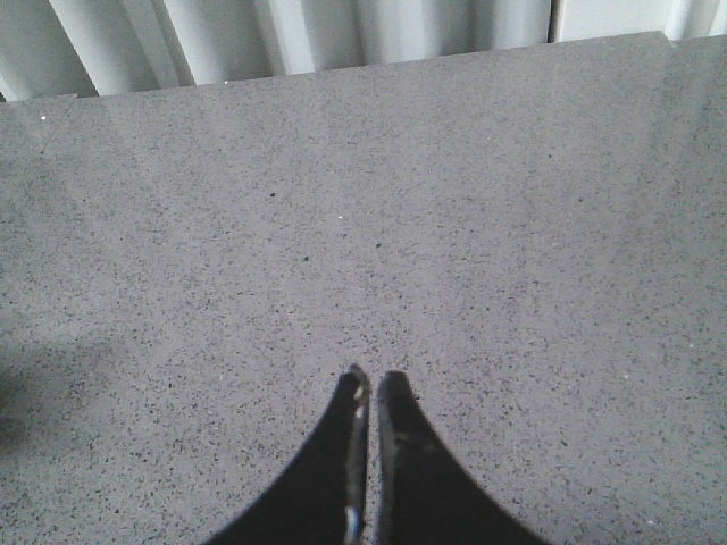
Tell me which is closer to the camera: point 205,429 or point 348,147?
point 205,429

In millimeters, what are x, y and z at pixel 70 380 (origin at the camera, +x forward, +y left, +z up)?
(396, 209, -85)

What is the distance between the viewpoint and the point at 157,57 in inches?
26.12

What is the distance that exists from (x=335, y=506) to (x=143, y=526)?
1.011ft

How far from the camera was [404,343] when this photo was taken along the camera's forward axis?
38.3cm

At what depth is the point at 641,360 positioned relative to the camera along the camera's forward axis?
0.353 metres

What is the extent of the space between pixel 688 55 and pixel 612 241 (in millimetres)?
286

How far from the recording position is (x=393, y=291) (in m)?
0.415

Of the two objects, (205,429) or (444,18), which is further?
(444,18)

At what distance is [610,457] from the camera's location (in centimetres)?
31.6

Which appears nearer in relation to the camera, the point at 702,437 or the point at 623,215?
the point at 702,437

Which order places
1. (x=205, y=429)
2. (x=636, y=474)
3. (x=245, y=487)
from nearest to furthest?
(x=636, y=474) < (x=245, y=487) < (x=205, y=429)

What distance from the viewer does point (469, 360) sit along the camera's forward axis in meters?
0.368

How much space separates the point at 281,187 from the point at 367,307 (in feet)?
0.544

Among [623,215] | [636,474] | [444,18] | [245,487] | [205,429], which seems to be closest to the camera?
[636,474]

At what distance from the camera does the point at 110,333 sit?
42.0cm

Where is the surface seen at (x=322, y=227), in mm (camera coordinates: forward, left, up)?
(471, 39, 28)

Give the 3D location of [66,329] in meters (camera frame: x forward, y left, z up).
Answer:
(0.428, 0.230, -0.053)

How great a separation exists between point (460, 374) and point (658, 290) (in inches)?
5.99

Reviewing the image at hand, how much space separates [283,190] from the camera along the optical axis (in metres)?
0.510

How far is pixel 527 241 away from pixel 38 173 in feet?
1.601

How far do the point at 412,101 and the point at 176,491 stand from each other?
42.2 cm

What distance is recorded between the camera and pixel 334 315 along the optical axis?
1.332ft
